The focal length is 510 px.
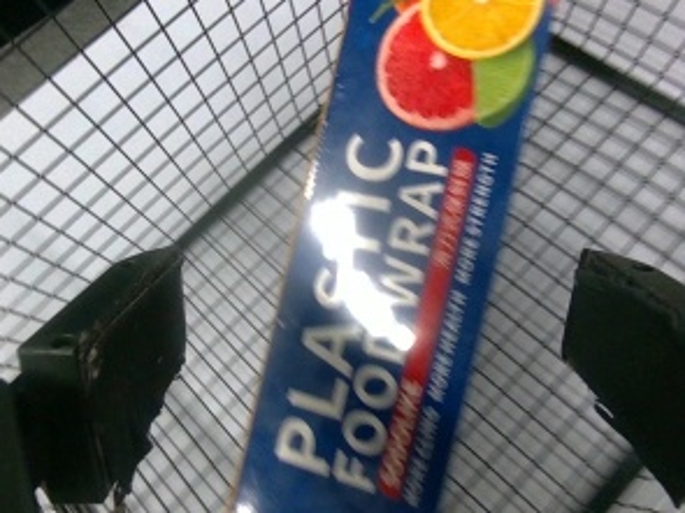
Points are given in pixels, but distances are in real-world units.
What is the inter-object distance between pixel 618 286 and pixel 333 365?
6.5cm

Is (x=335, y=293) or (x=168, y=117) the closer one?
(x=335, y=293)

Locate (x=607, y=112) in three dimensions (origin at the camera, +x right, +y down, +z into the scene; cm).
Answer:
(12.5, -6.8, 24.1)

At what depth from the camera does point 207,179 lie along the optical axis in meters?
0.25

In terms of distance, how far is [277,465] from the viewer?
0.410 ft

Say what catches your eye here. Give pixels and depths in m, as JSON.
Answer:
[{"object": "plastic wrap box", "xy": [391, 279], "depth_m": 0.120}]

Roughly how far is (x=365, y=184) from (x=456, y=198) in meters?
0.02

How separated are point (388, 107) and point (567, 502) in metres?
0.16

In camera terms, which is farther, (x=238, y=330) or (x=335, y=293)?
(x=238, y=330)

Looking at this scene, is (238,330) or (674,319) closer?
(674,319)

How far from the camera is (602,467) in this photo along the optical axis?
193 mm

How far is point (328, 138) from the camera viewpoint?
5.04 inches

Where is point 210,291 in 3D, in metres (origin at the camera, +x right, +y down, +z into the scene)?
(-0.062, 0.016, 0.234)

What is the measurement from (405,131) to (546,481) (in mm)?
150

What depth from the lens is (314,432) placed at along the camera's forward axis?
123 mm

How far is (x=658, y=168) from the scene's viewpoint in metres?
0.23

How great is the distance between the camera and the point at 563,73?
250 mm

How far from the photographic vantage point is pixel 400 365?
118 millimetres
